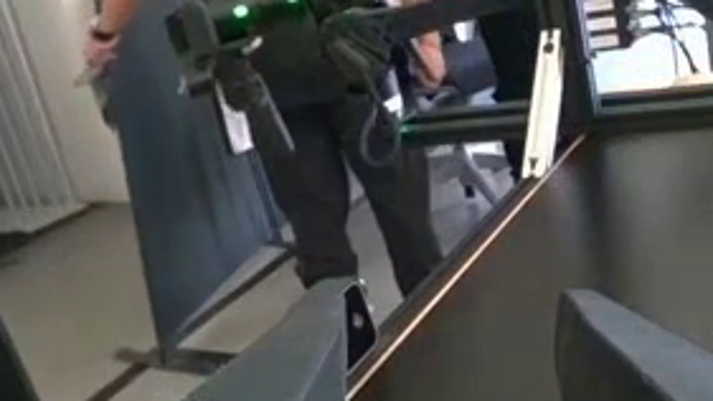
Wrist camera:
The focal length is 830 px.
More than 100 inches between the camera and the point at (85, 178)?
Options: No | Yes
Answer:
Yes
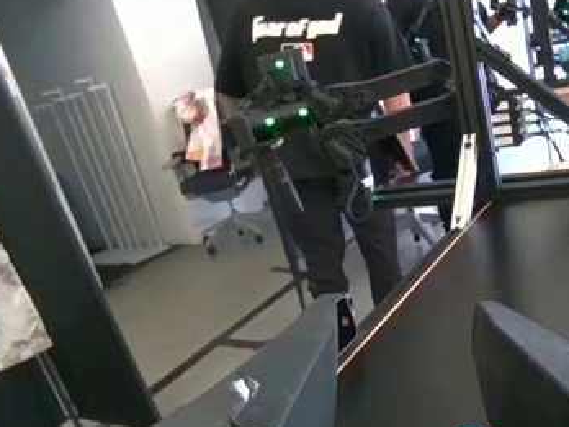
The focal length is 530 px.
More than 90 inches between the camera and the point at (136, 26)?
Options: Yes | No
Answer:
Yes
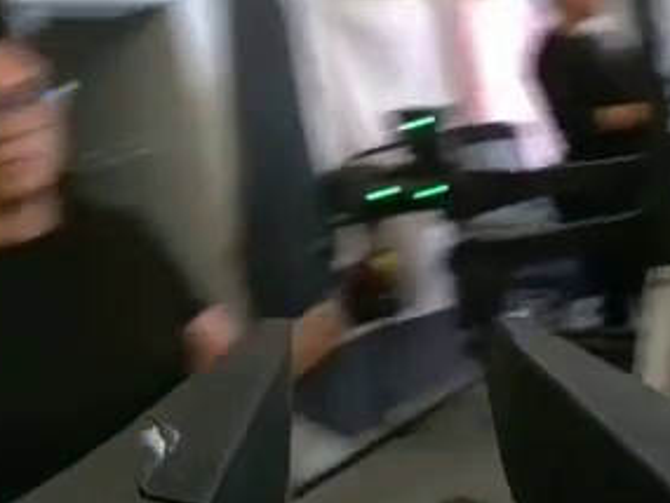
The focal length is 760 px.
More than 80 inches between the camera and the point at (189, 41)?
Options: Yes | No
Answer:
Yes
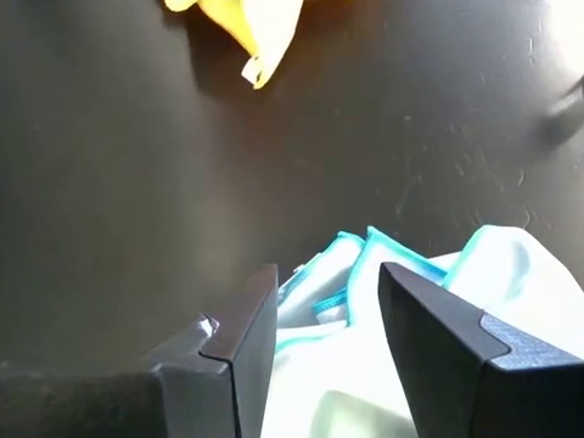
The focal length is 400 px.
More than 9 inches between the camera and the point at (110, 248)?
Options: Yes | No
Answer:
Yes
